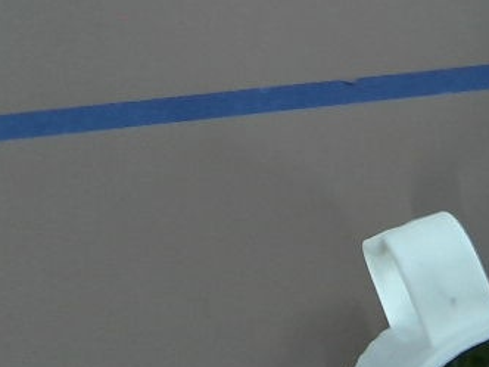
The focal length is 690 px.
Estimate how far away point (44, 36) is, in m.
0.264
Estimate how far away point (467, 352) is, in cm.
21.5
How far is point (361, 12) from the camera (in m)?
0.271
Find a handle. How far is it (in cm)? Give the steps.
Location: (429, 277)
Endpoints: (406, 224), (451, 333)
Span in the image = sqrt((451 - 406)**2 + (333 - 224)**2) = 118 px
Real span ~ 3.1 cm
Depth = focal length * real span / span in the image = 690 * 3.1 / 118 = 18.1 cm
